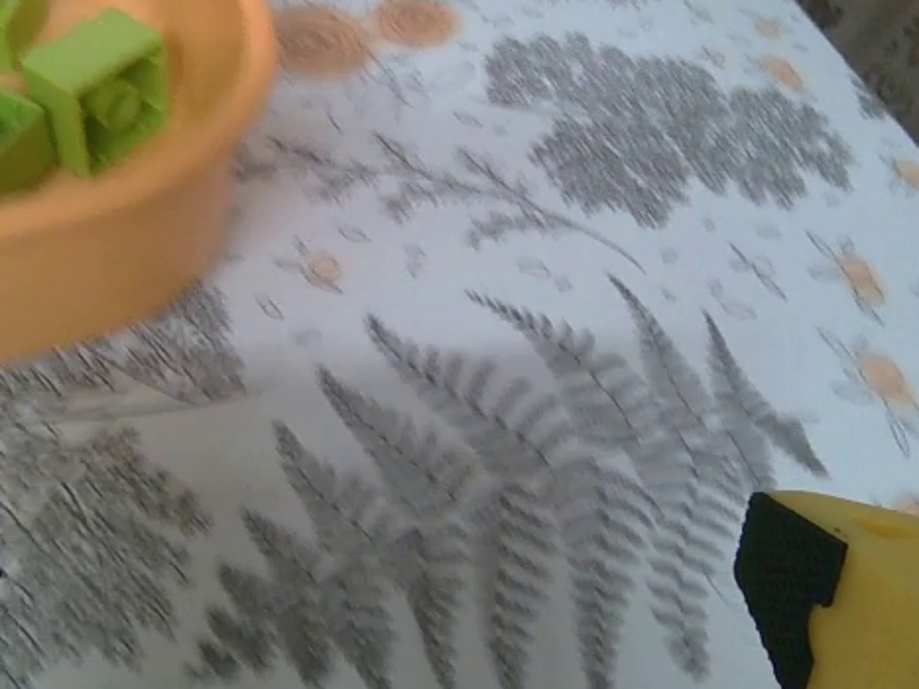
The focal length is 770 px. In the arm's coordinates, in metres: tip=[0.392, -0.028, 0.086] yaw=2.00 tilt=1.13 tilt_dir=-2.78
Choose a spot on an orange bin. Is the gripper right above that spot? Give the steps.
Orange bin: at (119, 274)
Where the gripper would land: (318, 659)
Offset right in the picture ≈ -0.045 m
Offset up in the picture ≈ 0.062 m
Picture right, in the arm's axes = (cos(yaw), sin(yaw)) = (cos(2.00), sin(2.00)) = (-0.416, 0.909)
Picture up, in the arm's axes = (-sin(yaw), cos(yaw)) = (-0.909, -0.416)
Move = offset right · picture right + offset up · picture up = -0.045 · (-0.416, 0.909) + 0.062 · (-0.909, -0.416) = (-0.038, -0.067) m
New position = tip + move = (0.392, -0.028) + (-0.038, -0.067) = (0.354, -0.095) m
Distance to move = √((-0.038)² + (-0.067)²) = 0.077 m
Lined up (within 0.02 m)? 0.077 ≥ 0.02, so no
